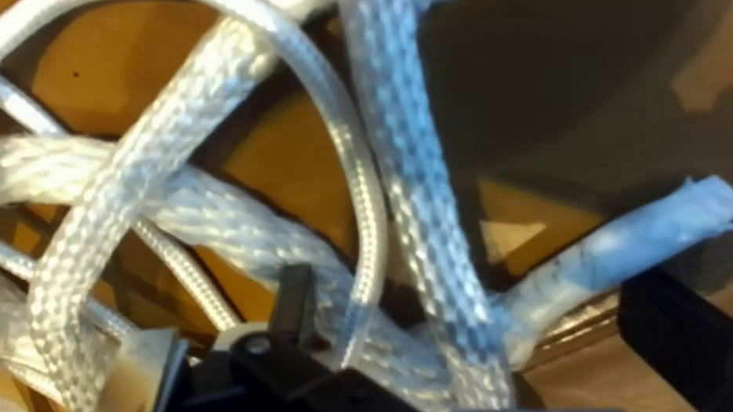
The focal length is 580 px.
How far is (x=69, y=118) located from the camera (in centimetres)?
15.4

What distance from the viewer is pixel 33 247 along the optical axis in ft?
0.550

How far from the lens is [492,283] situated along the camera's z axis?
157 millimetres

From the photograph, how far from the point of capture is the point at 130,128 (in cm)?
15.3

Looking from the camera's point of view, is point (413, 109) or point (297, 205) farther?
point (297, 205)

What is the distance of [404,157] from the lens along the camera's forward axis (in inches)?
5.16

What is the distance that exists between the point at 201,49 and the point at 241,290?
69mm

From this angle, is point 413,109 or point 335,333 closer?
point 413,109

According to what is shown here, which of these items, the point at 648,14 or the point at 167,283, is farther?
the point at 167,283

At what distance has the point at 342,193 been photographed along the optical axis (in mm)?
151

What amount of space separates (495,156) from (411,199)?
0.086 ft

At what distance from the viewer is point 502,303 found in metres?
0.152

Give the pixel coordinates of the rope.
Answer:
(135,154)

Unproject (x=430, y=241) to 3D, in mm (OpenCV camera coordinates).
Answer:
(15, 9, 137)

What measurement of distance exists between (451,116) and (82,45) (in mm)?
94

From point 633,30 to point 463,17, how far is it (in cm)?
3.7

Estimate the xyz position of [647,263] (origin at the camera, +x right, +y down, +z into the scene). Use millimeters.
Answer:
(69, 14, 140)

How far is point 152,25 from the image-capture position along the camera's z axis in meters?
0.142
